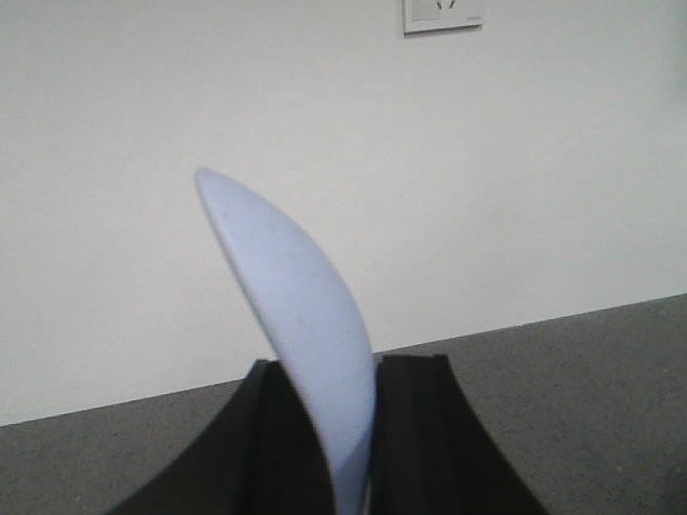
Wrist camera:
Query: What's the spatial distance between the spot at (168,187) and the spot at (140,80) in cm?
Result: Around 11 centimetres.
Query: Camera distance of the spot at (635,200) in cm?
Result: Around 75 centimetres.
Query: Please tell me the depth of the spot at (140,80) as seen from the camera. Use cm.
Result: Around 58 centimetres.
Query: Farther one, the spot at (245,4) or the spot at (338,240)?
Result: The spot at (338,240).
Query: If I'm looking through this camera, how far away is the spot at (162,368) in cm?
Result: Around 69 centimetres.
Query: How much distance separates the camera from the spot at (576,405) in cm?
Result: Around 62 centimetres.
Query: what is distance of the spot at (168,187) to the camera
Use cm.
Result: Around 62 centimetres.
